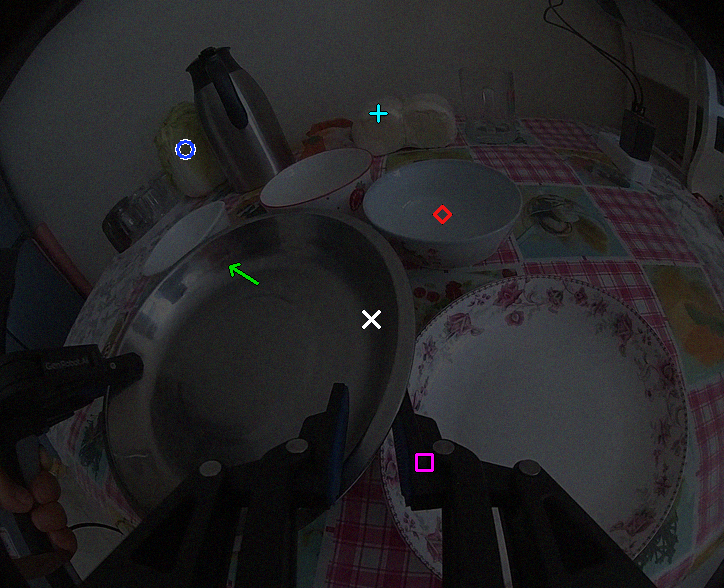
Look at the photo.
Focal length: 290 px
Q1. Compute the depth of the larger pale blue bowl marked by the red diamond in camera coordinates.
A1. 21.4 cm

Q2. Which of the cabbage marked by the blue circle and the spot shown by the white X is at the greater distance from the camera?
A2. the cabbage marked by the blue circle

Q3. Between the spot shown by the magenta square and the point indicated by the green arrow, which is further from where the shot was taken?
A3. the point indicated by the green arrow

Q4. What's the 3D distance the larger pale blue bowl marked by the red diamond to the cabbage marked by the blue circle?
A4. 49.3 cm

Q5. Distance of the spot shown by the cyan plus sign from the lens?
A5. 33.2 cm

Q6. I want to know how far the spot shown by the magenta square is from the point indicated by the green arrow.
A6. 20.8 cm

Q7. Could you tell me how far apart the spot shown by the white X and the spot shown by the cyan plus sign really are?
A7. 31.4 cm

